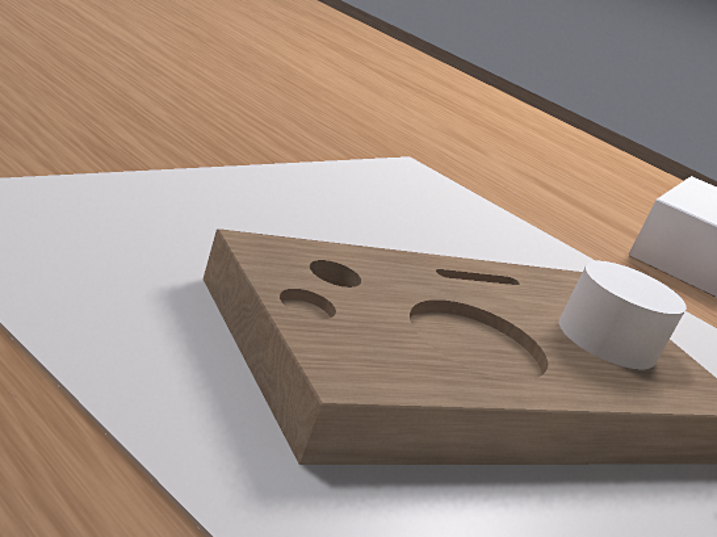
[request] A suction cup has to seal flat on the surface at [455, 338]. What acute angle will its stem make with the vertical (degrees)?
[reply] 0 degrees
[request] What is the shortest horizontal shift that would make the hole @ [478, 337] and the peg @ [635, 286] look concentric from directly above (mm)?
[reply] 58 mm
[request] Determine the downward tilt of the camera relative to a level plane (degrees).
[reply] 23 degrees
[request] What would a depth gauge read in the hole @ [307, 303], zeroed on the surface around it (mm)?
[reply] 4 mm
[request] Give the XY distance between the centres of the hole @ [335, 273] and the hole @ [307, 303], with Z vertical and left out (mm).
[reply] 29 mm
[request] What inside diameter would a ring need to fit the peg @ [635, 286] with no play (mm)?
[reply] 35 mm
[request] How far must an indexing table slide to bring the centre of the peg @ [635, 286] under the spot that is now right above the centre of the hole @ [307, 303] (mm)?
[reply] 113 mm
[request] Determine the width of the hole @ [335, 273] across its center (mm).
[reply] 18 mm
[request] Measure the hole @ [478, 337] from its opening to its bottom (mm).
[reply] 5 mm
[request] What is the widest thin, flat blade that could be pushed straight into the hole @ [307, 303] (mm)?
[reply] 18 mm
